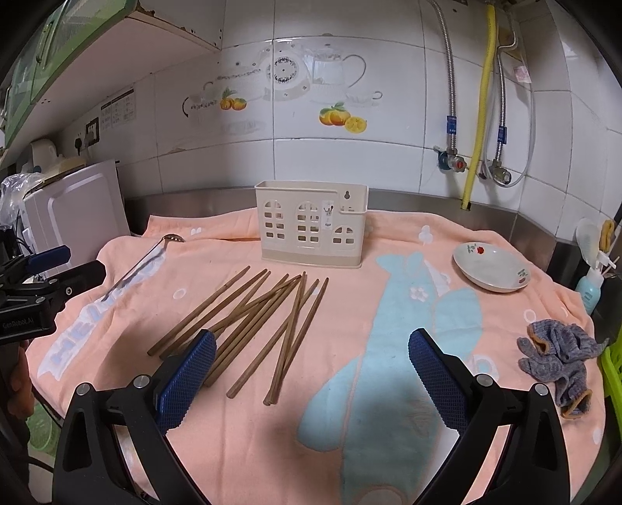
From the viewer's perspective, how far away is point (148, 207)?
0.549 m

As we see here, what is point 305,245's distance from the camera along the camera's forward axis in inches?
16.75

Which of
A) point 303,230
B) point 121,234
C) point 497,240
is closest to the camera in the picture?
point 303,230

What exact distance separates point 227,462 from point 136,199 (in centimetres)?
68.6

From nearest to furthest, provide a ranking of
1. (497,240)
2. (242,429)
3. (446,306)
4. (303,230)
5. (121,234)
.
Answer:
(242,429), (446,306), (303,230), (497,240), (121,234)

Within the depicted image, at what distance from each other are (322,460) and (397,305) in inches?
9.74

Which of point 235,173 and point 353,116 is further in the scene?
point 235,173

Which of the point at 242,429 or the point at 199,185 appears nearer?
the point at 242,429

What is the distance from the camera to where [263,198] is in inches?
15.64

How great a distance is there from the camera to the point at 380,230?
513 millimetres

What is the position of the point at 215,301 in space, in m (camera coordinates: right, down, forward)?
(-0.148, 0.057, 0.351)

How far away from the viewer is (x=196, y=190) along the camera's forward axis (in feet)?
1.724

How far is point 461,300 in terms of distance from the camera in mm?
344

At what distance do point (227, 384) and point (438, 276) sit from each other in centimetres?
39.5

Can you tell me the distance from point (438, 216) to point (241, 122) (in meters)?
0.490

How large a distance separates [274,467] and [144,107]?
77.7 cm

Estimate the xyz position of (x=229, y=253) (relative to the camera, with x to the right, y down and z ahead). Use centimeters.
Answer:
(-16.6, -2.2, 47.6)

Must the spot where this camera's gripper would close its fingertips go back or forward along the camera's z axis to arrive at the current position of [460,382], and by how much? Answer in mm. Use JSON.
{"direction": "back", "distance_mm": 66}

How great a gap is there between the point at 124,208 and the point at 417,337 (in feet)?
2.587

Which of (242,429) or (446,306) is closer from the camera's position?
(242,429)

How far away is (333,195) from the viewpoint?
36.9cm

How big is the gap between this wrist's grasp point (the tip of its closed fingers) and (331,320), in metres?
0.199

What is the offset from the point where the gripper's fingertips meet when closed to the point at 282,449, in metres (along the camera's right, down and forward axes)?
(-0.026, 0.131, 0.039)

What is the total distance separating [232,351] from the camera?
0.880 feet

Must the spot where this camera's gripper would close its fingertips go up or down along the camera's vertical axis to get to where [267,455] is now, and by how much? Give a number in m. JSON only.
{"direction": "down", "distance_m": 0.135}

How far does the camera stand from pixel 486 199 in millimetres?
468

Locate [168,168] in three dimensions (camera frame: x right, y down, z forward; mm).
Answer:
(-375, -255, 515)
